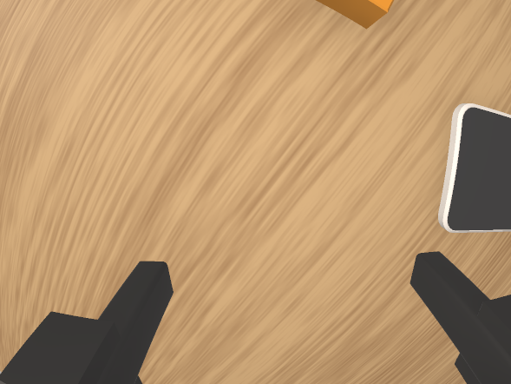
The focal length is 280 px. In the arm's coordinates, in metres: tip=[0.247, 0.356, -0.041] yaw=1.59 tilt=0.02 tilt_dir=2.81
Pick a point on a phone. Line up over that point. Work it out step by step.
Phone: at (498, 174)
Where the gripper would land: (288, 238)
Gap right in the image ≈ 0.118 m
Gap up in the image ≈ 0.035 m
Image right, in the arm's axes = (cos(yaw), sin(yaw)) = (cos(1.59), sin(1.59)) = (-0.019, 1.000)
Image up, in the arm's axes = (-sin(yaw), cos(yaw)) = (-1.000, -0.019)
Move = gap right × image right + gap up × image up = 0.118 × (-0.019, 1.000) + 0.035 × (-1.000, -0.019) = (-0.037, 0.117) m
Target = tip + move = (0.247, 0.356) + (-0.037, 0.117) = (0.210, 0.473) m
Distance to move = √((-0.037)² + 0.117²) = 0.123 m
Lined up already (within 0.02 m)? 0.123 ≥ 0.02, so no
